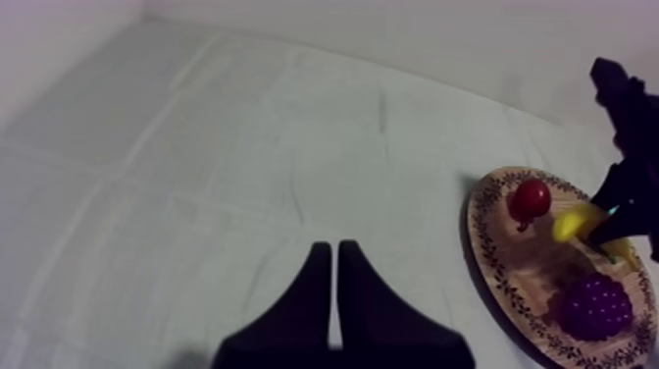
Question: Calculate the distance from the grapes at (593, 303) to the small red fruit at (530, 199). Answer in a sentence.
Answer: That's roughly 0.138 m.

Question: Verify: the banana at (574, 221) has smaller depth from the camera than the grapes at (593, 303). Return a boolean.
Answer: False

Question: Check: the small red fruit at (530, 199) nearer than 0.2 m to camera? Return a boolean.
Answer: False

Question: Depth ordering question: the spot at (545, 223) in front of the board at (485, 257) relative to the camera? Return a boolean.
Answer: False

Question: What's the range from the camera to the spot at (55, 182)? Answer in a sentence.
Answer: It's 0.319 m away.

Question: Depth reading at the spot at (233, 294)? Tell me briefly.
Answer: 0.298 m, roughly.

Question: how far away is the spot at (63, 28) from the camera in this shot
Tell me briefly.
Answer: Somewhere near 0.399 m.

Question: Quick one: depth of the spot at (185, 247)? Tell me briefly.
Answer: Approximately 0.314 m.

